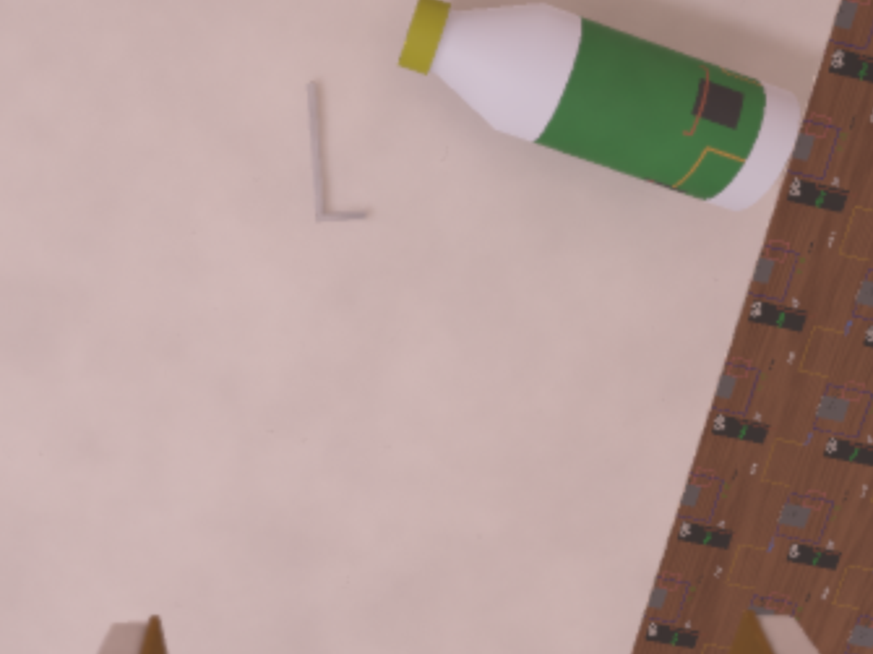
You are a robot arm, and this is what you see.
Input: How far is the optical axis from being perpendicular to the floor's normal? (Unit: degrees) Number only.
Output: 75
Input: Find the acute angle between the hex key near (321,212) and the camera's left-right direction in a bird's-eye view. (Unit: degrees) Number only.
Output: 88
